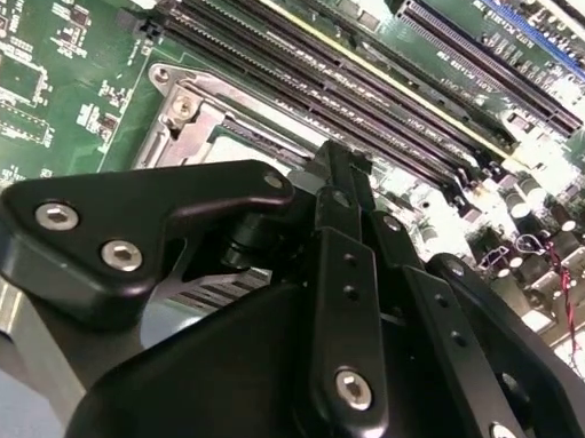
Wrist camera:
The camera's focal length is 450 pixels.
So which is further, the spot at (469, 379) or the spot at (562, 94)?
the spot at (562, 94)
Tell me the distance between the spot at (314, 331) and the spot at (564, 22).
8 centimeters
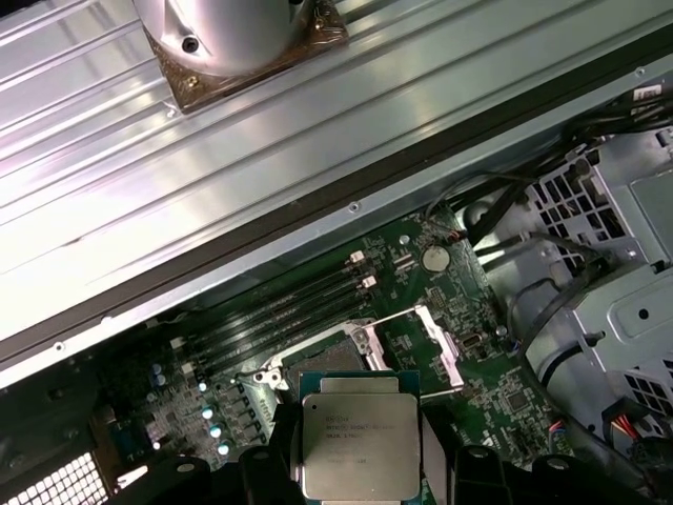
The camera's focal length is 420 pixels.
Tell me the distance between the spot at (166, 78) and the spot at (408, 49).
21 centimeters
